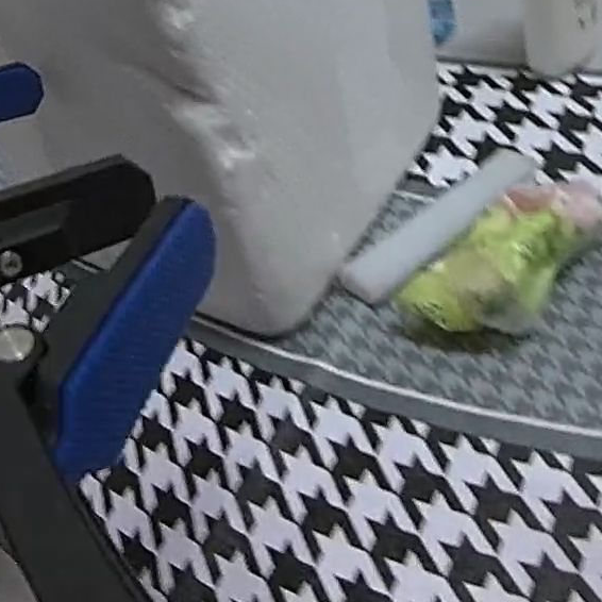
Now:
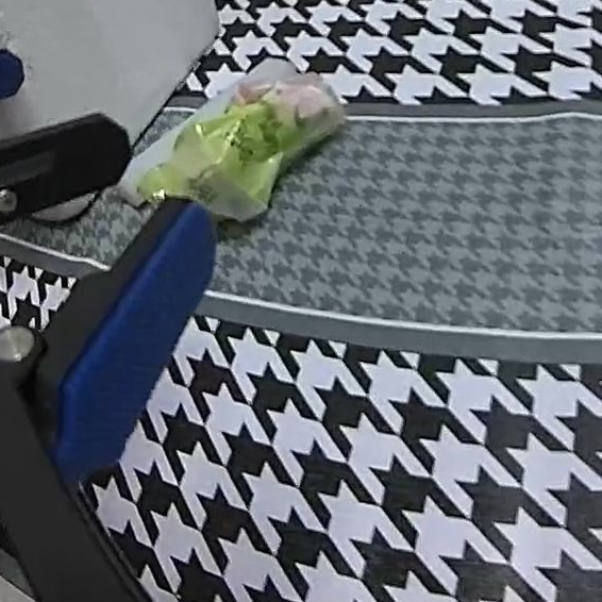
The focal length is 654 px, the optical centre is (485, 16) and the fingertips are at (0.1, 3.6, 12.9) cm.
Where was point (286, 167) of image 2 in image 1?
[555, 278]
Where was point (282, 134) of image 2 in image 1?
[561, 245]
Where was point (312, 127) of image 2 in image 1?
[585, 237]
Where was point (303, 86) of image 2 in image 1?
[580, 196]
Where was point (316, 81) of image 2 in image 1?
[574, 185]
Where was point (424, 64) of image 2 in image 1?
out of view
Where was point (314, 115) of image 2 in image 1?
[591, 226]
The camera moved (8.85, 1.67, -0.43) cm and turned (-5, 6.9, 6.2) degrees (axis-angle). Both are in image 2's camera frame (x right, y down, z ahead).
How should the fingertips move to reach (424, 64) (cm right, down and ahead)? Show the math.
Same point in image 1: out of view, so can't triangulate
Estimated depth ≈ 31.9 cm
Right of the camera = (x - centre x) × depth / focal length = (424 - 485) × 31.9 / 654 = -3.0 cm
Down from the camera = (y - centre y) × depth / focal length = (64 - 16) × 31.9 / 654 = 2.3 cm
Offset = (right, down, depth) - fingertips = (-3.0, 2.3, 31.9) - (0.1, 3.6, 12.9) = (-3.1, -1.3, 19.0) cm
If I closed now, would that point be between the fingertips? no
